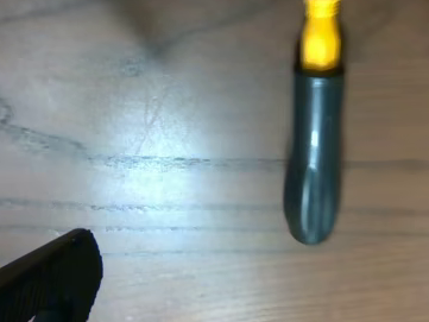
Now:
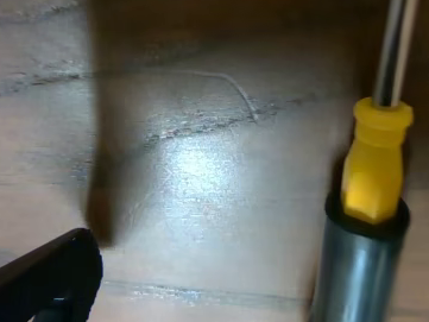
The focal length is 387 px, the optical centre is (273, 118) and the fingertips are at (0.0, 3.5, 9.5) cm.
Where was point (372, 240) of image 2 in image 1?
[323, 79]
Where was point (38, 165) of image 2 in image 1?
[94, 62]
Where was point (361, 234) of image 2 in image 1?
[316, 76]
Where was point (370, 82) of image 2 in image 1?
out of view
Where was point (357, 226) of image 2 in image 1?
[312, 72]
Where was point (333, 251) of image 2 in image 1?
[299, 95]
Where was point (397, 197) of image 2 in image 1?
[337, 52]
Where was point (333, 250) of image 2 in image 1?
[299, 94]
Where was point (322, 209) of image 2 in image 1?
[290, 73]
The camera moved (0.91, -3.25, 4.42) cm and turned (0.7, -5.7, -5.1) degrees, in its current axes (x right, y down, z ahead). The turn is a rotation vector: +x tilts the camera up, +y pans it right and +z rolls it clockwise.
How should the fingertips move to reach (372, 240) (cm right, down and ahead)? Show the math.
Match in image 1: (323, 79)
Lens distortion: small
Without the rotation = (323, 79) rotated by (-0.7, 5.7, 5.1) degrees = (366, 90)
Shift in y = 90 - 240 = -150 px
Pixels from centre = 90 - 118 = -28 px
Depth = (focal length × move down - pixels from centre × move ahead) / shift = (387 × (-3.25) - (-28) × 4.42) / (-150) = (-1257.75 - (-123.76)) / (-150) = -1133.99 / (-150) = 7.6 cm
Right of the camera = (x - centre x) × depth / focal length = (372 - 273) × 7.6 / 387 = 1.9 cm
Down from the camera = (y - centre y) × depth / focal length = (240 - 118) × 7.6 / 387 = 2.4 cm
Offset = (right, down, depth) - fingertips = (1.9, 2.4, 7.6) - (0.0, 3.5, 9.5) = (1.9, -1.1, -1.9) cm
Between the fingers? maybe
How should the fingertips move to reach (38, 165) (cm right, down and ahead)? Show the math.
Match in image 1: (94, 62)
Lens distortion: small
Without the rotation = (94, 62) rotated by (-0.7, 5.7, 5.1) degrees = (144, 56)
Shift in y = 56 - 165 = -109 px
Pixels from centre = 56 - 118 = -62 px
Depth = (focal length × move down - pixels from centre × move ahead) / shift = (387 × (-3.25) - (-62) × 4.42) / (-109) = (-1257.75 - (-274.04)) / (-109) = -983.71 / (-109) = 9.0 cm
Right of the camera = (x - centre x) × depth / focal length = (38 - 273) × 9.0 / 387 = -5.5 cm
Down from the camera = (y - centre y) × depth / focal length = (165 - 118) × 9.0 / 387 = 1.1 cm
Offset = (right, down, depth) - fingertips = (-5.5, 1.1, 9.0) - (0.0, 3.5, 9.5) = (-5.5, -2.4, -0.5) cm
Between the fingers? no
